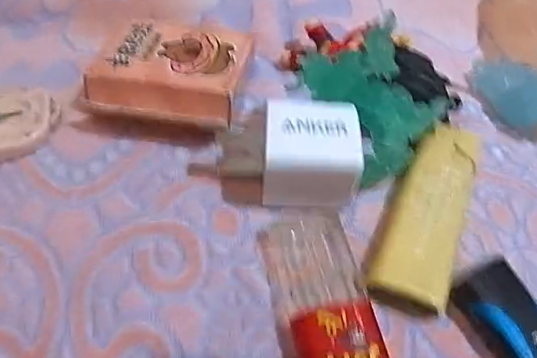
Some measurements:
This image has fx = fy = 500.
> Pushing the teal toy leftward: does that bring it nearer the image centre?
yes
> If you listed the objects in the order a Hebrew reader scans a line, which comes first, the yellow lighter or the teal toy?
the teal toy
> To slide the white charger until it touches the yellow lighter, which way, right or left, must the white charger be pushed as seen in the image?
right
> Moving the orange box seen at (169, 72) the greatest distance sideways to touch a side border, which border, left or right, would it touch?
right
